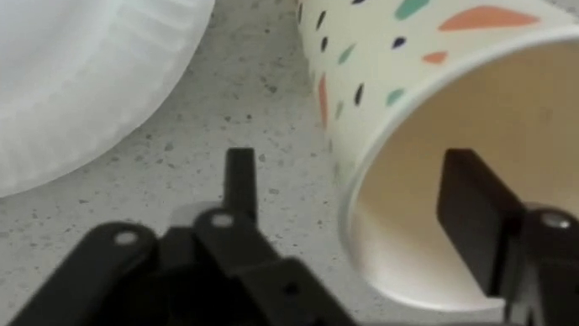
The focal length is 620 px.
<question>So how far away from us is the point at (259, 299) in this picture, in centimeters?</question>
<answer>9.4 cm</answer>
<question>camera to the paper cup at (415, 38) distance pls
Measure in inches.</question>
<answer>5.5 in</answer>
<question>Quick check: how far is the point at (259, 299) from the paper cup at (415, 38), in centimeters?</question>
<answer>7.4 cm</answer>
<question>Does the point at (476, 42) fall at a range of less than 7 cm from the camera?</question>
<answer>no</answer>
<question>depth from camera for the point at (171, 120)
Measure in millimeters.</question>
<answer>243 mm</answer>
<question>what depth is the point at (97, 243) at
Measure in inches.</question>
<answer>4.4 in</answer>
